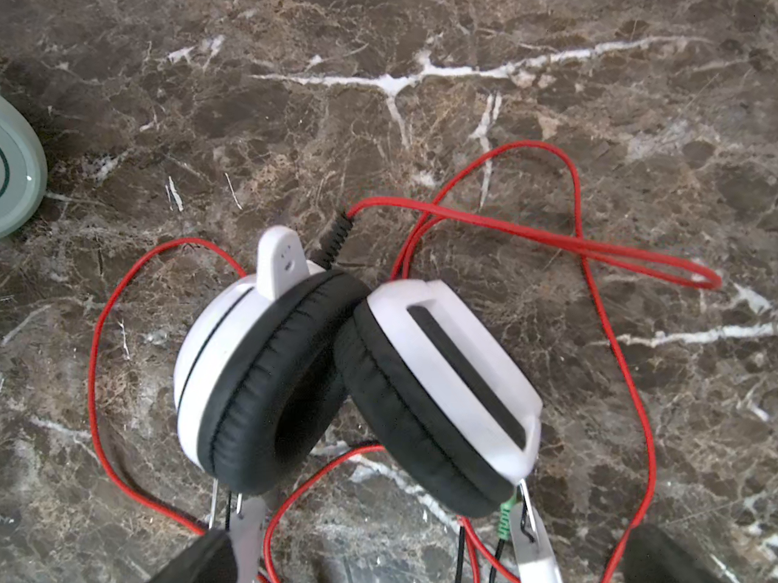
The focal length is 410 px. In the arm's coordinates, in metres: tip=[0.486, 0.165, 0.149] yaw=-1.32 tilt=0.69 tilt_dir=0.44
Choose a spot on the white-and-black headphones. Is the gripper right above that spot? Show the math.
White-and-black headphones: at (353, 385)
Spot straight below the gripper: (446, 502)
Error right in the image ~ -0.032 m
Error up in the image ~ 0.037 m
Image right, in the arm's axes = (cos(yaw), sin(yaw)) = (cos(-1.32), sin(-1.32)) = (0.248, -0.969)
Image up, in the arm's axes = (-sin(yaw), cos(yaw)) = (0.969, 0.248)
Move = error right * image right + error up * image up = -0.032 * (0.248, -0.969) + 0.037 * (0.969, 0.248) = (0.028, 0.040) m
Target = tip + move = (0.486, 0.165) + (0.028, 0.040) = (0.514, 0.205) m
Distance to move = sqrt(0.028**2 + 0.040**2) = 0.049 m
Lined up (within 0.02 m)? 0.049 >= 0.02, so no
